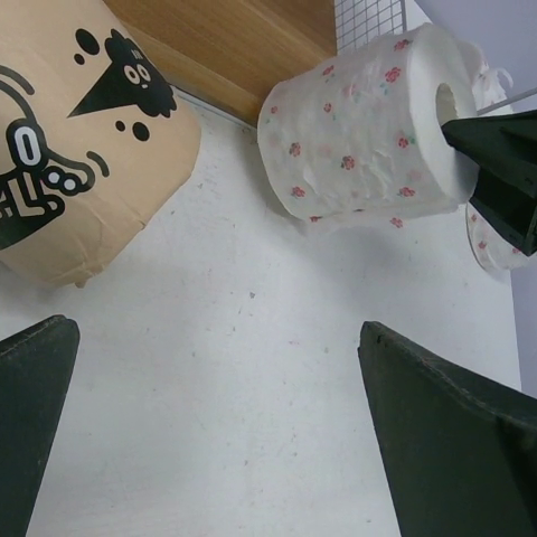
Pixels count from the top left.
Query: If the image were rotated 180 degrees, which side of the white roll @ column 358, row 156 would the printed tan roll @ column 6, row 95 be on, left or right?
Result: Right
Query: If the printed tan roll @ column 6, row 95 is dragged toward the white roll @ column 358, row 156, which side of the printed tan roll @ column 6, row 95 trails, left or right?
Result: Left
